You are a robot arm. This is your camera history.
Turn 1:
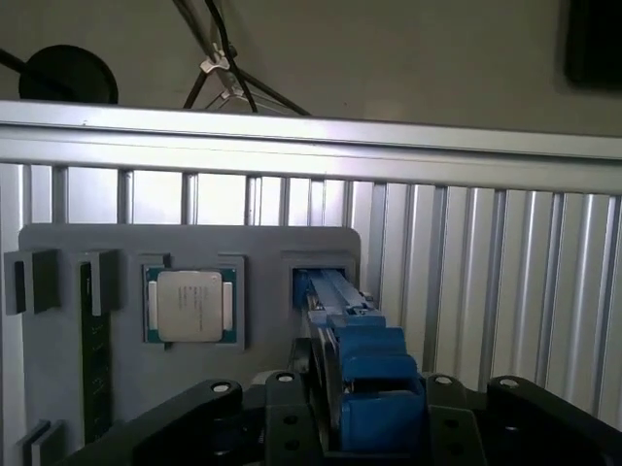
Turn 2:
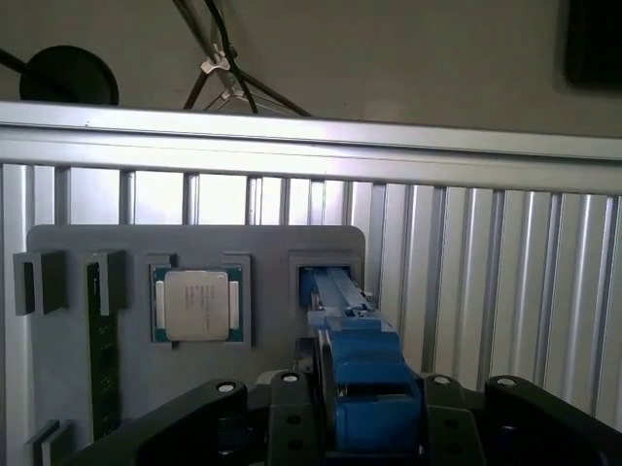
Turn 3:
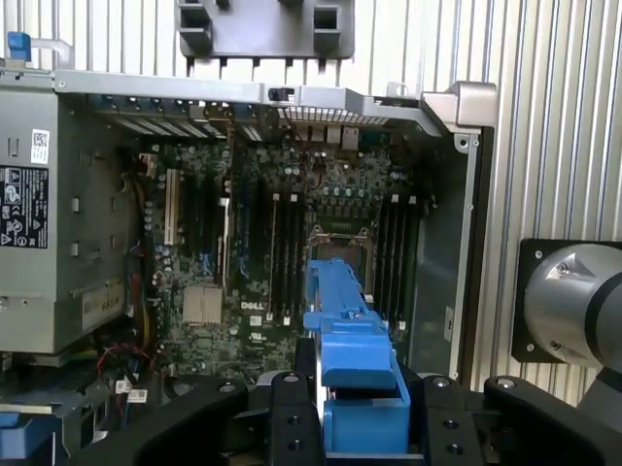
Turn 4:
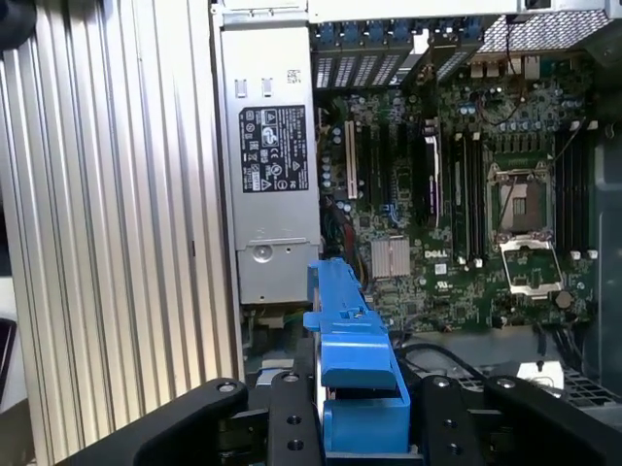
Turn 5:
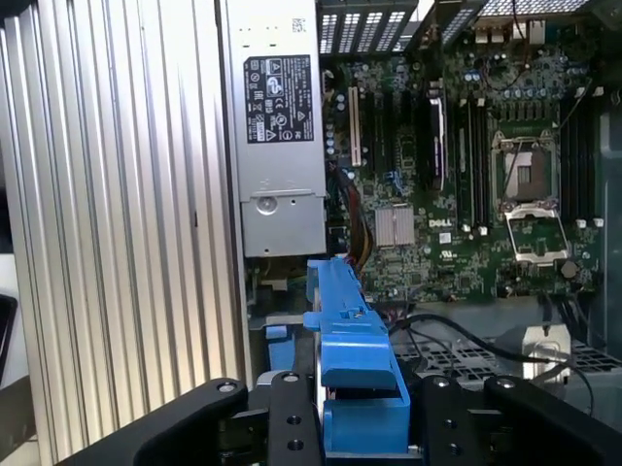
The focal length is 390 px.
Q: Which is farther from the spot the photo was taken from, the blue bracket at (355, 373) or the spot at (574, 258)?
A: the spot at (574, 258)
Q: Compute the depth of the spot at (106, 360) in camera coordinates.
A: 490 millimetres
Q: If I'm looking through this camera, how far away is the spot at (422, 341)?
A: 480 millimetres
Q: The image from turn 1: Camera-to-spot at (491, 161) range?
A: 259 millimetres
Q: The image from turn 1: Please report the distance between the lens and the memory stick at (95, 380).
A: 225 millimetres
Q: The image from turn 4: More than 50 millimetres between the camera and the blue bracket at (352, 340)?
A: yes
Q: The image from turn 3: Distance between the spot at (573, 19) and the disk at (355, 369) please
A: 571 millimetres
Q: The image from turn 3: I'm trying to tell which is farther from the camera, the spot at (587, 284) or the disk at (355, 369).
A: the spot at (587, 284)
